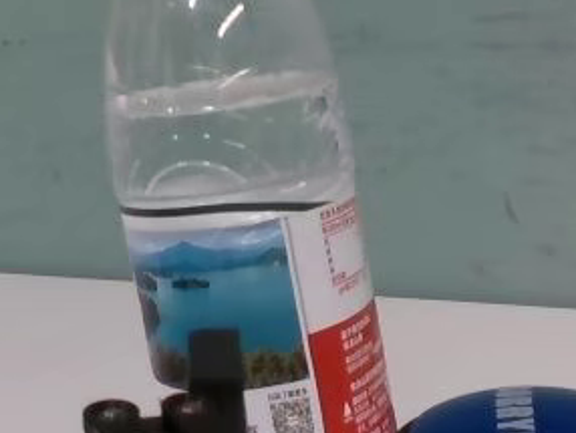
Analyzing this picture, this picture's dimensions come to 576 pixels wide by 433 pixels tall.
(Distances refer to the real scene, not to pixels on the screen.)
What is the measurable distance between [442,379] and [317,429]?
0.226 meters

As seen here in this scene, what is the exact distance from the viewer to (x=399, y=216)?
63.9 cm

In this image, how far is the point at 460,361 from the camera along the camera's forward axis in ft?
1.778

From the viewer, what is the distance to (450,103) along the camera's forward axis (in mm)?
605

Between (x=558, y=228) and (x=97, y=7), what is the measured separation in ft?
1.009

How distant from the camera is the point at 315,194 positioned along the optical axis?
0.303 metres

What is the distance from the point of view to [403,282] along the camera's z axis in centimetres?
64.9

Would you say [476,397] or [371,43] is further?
[371,43]

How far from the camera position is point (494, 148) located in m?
0.597

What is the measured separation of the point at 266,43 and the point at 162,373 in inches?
3.55

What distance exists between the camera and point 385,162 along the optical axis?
636 millimetres

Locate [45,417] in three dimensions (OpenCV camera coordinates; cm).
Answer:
(-10.9, 9.1, 54.4)

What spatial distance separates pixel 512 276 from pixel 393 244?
66 mm

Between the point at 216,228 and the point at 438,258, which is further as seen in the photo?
the point at 438,258

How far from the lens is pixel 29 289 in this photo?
0.789 meters

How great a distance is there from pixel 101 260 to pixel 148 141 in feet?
1.621

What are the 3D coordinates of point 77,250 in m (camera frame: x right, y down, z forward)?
(-0.139, 0.023, 0.797)

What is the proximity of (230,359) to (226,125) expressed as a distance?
13.6cm

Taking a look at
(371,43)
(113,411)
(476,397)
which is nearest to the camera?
(113,411)

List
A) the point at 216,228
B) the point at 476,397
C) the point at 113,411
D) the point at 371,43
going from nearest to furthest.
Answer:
the point at 113,411
the point at 216,228
the point at 476,397
the point at 371,43

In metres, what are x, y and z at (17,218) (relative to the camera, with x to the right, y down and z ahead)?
(-0.186, 0.002, 0.826)

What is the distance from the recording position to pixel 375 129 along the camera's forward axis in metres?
0.634
